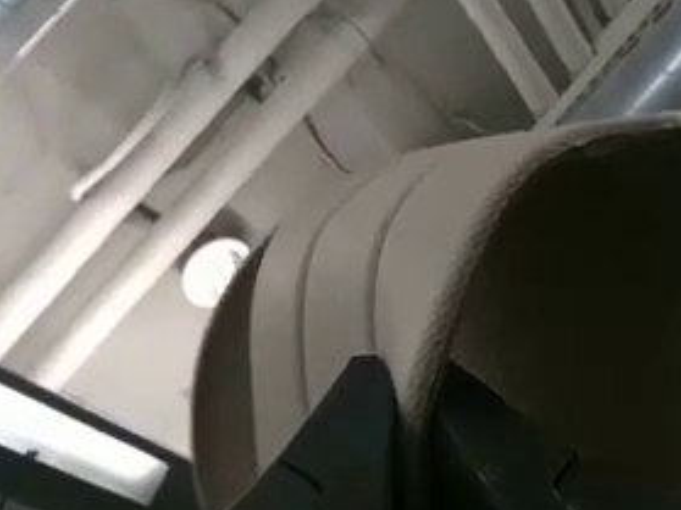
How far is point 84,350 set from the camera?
183.3 cm

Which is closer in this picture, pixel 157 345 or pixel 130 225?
pixel 130 225

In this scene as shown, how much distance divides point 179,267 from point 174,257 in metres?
0.10

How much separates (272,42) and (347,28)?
20.6cm

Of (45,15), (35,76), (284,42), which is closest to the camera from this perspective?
(45,15)

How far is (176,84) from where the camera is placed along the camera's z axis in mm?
1665

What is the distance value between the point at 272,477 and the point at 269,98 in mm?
1772

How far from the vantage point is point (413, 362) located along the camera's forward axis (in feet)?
0.29

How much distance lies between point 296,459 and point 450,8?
201.9cm

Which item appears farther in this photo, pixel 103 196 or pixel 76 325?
pixel 76 325

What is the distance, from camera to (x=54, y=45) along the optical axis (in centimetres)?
154.7

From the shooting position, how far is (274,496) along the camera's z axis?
0.221ft

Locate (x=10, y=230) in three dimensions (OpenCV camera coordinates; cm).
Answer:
(-69.2, -5.2, 166.6)

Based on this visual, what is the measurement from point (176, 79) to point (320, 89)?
321mm

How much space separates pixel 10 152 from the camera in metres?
1.59

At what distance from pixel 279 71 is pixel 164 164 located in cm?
34.7

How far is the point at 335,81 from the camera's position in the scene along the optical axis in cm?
193.1

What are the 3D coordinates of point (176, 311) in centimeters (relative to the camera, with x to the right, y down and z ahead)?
(-41.9, 14.3, 203.4)

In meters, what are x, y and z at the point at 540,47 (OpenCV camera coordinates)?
(0.516, -0.536, 2.043)

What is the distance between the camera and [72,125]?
1.64 meters

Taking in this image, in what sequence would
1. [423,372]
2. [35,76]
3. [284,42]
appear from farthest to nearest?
[284,42]
[35,76]
[423,372]

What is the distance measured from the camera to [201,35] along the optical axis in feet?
5.53

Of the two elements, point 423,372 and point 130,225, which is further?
point 130,225
